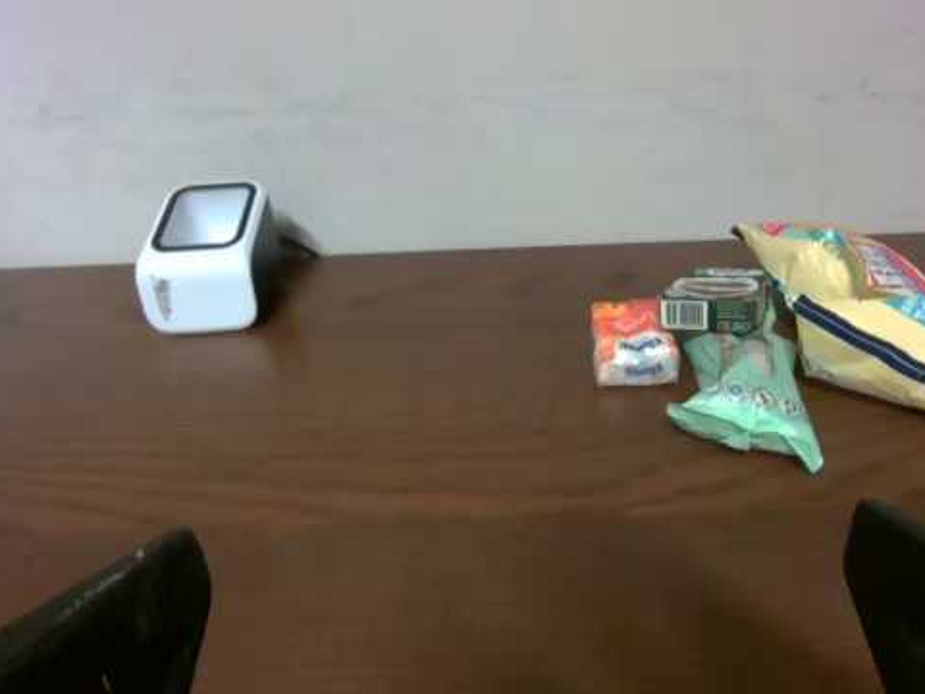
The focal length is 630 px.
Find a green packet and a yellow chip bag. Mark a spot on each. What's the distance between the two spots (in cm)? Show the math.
Green packet: at (744, 413), depth ≈ 33.8 cm
Yellow chip bag: at (891, 346), depth ≈ 34.8 cm
Offset in the image plane ≈ 9.4 cm
Depth offset = 34.8 - 33.8 = 1.0 cm
Total distance = √(offset in the image plane² + depth offset²) = √(9.4² + 1.0²) = 9.5 cm
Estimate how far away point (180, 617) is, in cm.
8.1
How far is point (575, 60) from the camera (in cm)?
52.3
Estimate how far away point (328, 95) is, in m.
0.531
